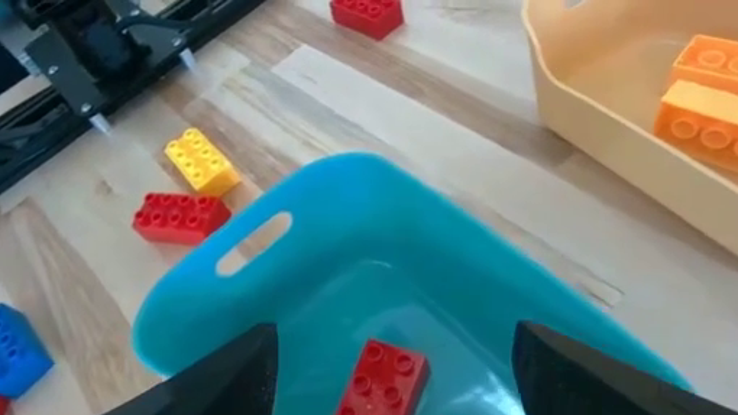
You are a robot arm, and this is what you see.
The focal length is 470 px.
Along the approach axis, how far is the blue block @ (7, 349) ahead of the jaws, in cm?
Approximately 16.4 centimeters
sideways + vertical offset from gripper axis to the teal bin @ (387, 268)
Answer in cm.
0.9 centimeters to the right, 4.6 centimeters down
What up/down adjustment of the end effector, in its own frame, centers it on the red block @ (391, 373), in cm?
7.6 centimeters down
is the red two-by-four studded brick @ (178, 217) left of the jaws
Yes
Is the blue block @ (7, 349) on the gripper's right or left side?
Left
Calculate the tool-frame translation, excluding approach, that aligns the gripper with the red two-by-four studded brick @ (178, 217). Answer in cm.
13.5 centimeters to the left, 3.2 centimeters down
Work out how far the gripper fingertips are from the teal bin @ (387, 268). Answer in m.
Approximately 0.169 meters
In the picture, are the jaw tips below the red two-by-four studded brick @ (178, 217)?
Yes
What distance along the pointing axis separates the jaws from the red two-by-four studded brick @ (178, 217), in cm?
Approximately 22.4 centimeters
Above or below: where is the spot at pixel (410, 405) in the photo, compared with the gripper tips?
Below
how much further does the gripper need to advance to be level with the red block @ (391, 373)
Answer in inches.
Approximately 3.9 inches
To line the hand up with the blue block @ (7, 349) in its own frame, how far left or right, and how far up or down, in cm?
23.5 centimeters to the left, 10.4 centimeters down
